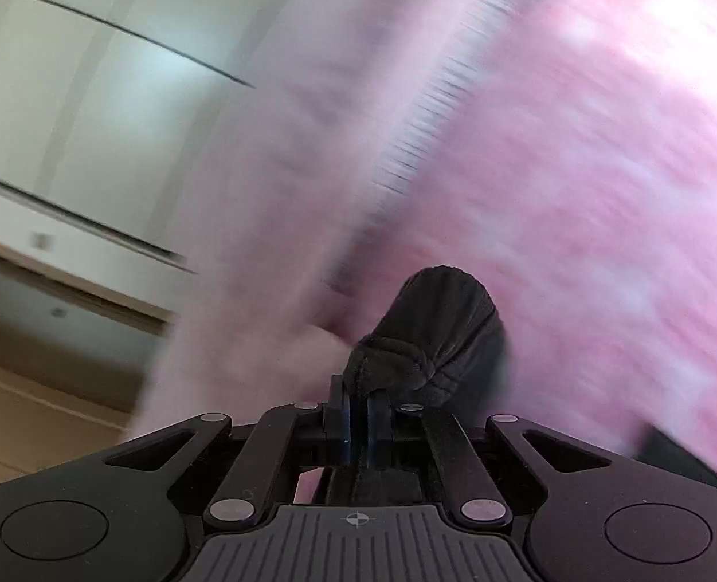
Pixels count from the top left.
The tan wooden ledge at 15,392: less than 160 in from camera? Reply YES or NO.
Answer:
YES
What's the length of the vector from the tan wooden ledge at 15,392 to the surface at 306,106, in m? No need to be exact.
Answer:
Somewhere around 2.22 m.
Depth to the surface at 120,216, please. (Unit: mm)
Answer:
1761 mm.
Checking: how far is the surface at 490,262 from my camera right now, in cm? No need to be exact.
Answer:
Looks like 39 cm.
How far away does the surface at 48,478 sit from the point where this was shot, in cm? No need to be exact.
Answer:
6 cm from the camera.
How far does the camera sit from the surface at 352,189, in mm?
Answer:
About 513 mm from the camera.
